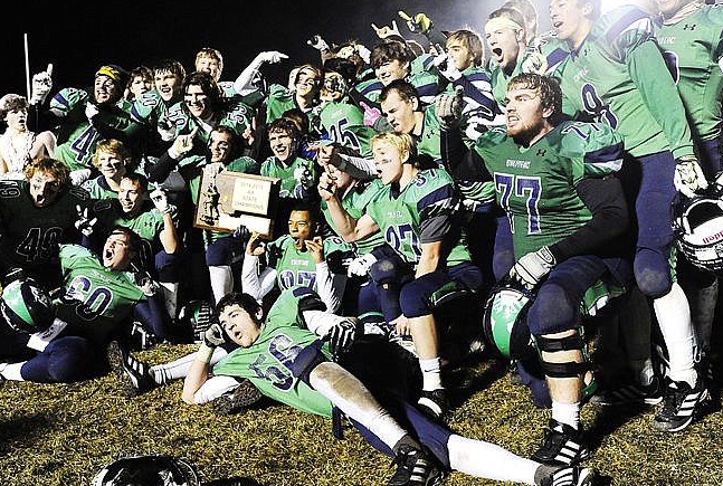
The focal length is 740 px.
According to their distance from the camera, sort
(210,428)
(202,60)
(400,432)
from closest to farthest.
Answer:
1. (400,432)
2. (210,428)
3. (202,60)

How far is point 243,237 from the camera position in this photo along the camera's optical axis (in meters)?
5.10

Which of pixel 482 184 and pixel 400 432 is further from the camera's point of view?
pixel 482 184

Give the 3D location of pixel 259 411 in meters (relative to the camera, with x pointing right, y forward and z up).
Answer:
(-0.54, 3.93, -0.89)

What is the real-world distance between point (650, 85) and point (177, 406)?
298 centimetres

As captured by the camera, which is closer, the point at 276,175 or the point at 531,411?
the point at 531,411

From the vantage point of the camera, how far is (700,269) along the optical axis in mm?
3732

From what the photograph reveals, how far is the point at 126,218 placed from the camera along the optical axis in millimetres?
5234

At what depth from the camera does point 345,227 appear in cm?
452

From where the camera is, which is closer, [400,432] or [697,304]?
[400,432]

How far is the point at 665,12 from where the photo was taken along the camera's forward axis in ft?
13.5

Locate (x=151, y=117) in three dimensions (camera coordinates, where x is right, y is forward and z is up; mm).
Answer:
(-1738, 6049, 1035)

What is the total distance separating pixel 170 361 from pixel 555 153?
278 centimetres

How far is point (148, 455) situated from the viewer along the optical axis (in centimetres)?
306

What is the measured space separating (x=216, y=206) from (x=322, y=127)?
104 cm

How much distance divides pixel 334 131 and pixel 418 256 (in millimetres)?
1469

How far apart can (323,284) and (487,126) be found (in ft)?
4.75

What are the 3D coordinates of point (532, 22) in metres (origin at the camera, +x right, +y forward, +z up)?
(1.27, 5.49, 1.63)

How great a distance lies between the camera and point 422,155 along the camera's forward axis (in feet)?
15.4

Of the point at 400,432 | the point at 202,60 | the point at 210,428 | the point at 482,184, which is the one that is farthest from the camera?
the point at 202,60

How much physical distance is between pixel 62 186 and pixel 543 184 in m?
3.33

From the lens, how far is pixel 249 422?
380cm

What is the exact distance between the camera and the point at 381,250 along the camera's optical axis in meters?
4.31
